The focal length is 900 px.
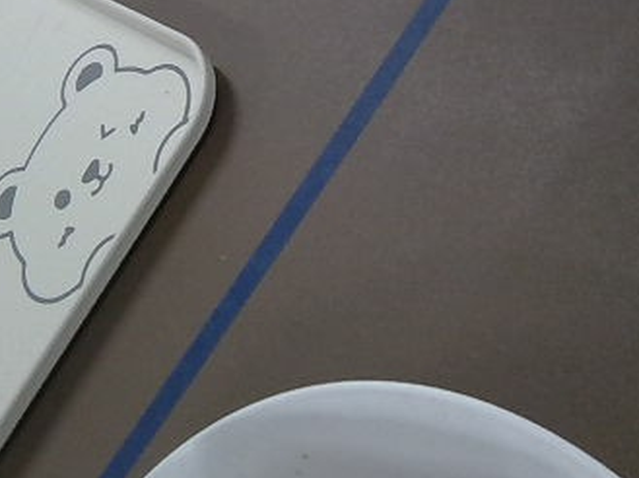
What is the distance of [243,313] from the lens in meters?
0.320

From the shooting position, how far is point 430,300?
0.926 ft

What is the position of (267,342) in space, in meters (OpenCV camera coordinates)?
(-0.018, 0.035, 0.310)

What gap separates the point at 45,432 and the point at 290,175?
0.454 feet

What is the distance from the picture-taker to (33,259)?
1.280 ft

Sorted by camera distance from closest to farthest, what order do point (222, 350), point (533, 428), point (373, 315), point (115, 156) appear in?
1. point (533, 428)
2. point (373, 315)
3. point (222, 350)
4. point (115, 156)

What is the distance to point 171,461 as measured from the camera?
268 mm

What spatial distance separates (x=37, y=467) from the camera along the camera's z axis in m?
0.348

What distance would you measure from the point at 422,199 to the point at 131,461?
139 mm

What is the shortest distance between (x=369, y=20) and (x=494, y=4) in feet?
0.166

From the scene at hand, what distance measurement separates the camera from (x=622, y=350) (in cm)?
24.6

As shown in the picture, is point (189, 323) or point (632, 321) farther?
point (189, 323)

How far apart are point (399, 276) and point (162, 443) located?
0.104 metres

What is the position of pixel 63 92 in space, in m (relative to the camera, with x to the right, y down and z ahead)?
(-0.123, -0.070, 0.423)

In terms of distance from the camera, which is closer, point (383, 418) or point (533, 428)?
point (533, 428)

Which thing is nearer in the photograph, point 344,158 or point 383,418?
point 383,418

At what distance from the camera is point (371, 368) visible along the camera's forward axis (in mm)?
285

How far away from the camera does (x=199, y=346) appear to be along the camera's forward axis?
1.071ft

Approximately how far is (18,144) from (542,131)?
26.1cm

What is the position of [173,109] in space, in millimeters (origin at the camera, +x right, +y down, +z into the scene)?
(-62, -55, 375)

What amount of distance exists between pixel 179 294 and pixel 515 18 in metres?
0.158

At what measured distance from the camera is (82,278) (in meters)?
0.369

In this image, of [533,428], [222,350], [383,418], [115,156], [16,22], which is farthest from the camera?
[16,22]
